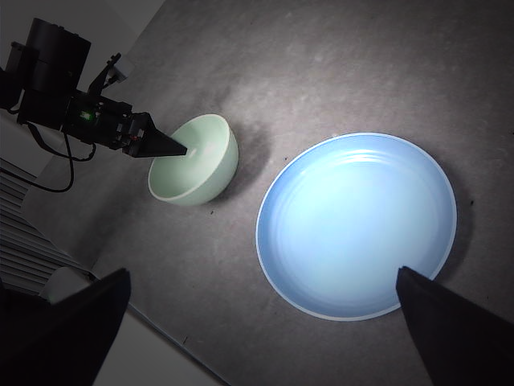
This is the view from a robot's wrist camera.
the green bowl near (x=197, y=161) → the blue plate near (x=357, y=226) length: 10.2 inches
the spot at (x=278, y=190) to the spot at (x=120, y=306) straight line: 12.2 inches
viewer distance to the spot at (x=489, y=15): 16.5 inches
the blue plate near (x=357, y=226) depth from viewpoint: 14.5 inches
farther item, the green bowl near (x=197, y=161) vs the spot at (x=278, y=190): the green bowl near (x=197, y=161)
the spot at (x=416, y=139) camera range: 15.4 inches
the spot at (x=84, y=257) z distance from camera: 22.1 inches
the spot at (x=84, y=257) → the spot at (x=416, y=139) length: 19.6 inches
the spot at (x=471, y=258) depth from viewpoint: 12.4 inches
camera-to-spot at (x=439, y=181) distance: 13.1 inches
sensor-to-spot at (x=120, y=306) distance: 4.6 inches
